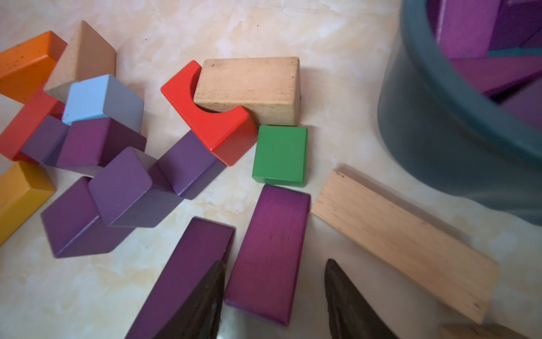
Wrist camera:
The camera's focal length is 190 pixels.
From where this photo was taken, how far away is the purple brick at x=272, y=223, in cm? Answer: 10.1cm
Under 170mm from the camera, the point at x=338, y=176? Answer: Yes
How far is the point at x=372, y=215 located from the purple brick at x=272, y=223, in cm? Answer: 4.9cm
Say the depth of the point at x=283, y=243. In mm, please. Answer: 95mm
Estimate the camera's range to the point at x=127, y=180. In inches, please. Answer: 3.9in
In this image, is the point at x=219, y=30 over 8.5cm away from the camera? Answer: Yes
